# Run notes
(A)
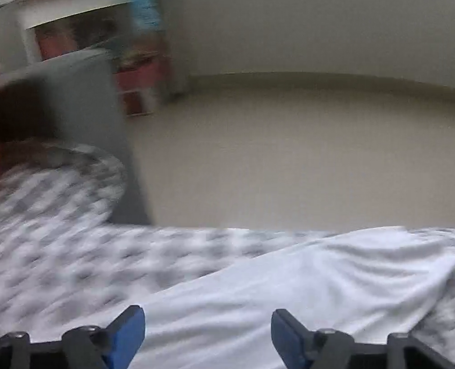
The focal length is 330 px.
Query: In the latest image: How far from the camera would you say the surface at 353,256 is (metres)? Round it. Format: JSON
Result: {"result_m": 0.2}
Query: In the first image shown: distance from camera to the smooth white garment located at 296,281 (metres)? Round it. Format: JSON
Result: {"result_m": 0.2}
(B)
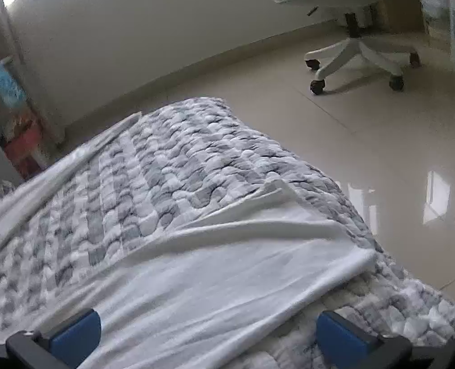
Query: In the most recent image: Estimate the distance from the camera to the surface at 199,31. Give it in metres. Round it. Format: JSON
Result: {"result_m": 2.0}
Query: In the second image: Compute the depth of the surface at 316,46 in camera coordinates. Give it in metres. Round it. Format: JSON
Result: {"result_m": 1.9}
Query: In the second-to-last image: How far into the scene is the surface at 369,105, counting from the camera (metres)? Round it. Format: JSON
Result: {"result_m": 1.5}
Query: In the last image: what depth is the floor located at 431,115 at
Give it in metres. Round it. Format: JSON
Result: {"result_m": 0.9}
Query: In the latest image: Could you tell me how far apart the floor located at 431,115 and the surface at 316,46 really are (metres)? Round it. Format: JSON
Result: {"result_m": 1.1}
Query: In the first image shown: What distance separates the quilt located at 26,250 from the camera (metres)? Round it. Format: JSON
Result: {"result_m": 0.3}
